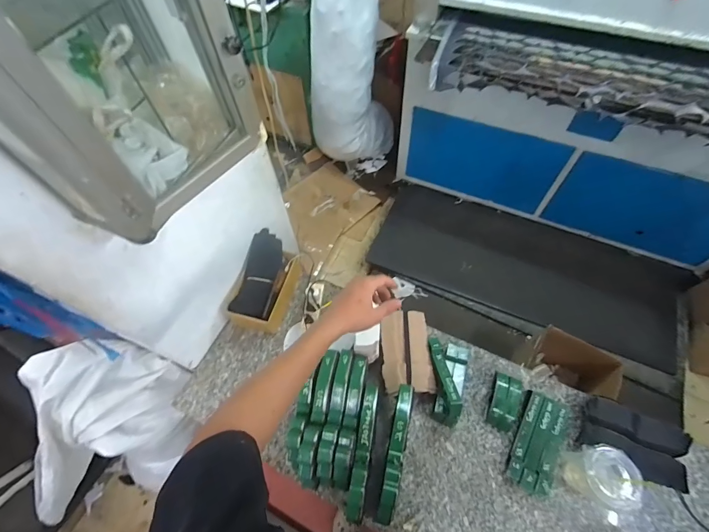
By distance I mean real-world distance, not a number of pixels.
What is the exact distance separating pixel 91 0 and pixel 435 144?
187.8cm

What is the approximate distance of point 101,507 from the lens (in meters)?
1.669

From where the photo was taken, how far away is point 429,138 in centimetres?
206.8

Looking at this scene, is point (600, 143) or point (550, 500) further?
point (600, 143)

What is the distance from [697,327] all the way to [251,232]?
2263 mm

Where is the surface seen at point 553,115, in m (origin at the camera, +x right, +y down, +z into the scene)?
(0.908, -0.687, 1.550)

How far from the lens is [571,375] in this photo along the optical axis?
158.4 centimetres

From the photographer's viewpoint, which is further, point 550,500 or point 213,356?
point 213,356

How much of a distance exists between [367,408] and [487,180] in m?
1.734

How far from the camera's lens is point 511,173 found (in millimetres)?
1977

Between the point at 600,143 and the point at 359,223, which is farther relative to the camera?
the point at 359,223

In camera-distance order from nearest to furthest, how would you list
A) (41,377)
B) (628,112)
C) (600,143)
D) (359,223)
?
(41,377) → (628,112) → (600,143) → (359,223)

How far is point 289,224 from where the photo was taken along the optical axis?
1303 mm

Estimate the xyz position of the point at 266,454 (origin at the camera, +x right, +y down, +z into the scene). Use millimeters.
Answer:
(-249, 531, 956)

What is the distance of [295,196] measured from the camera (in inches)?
91.24

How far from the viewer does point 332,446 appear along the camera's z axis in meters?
0.760

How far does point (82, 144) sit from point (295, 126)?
2191 mm

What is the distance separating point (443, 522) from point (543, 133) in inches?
67.09

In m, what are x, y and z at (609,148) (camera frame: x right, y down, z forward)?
(1.157, -0.532, 1.539)

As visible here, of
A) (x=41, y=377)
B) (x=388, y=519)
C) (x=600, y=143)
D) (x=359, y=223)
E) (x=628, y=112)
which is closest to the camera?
(x=388, y=519)

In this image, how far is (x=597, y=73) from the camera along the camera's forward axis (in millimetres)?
1299

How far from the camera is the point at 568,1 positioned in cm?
134.7

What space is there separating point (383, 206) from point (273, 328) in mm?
1391
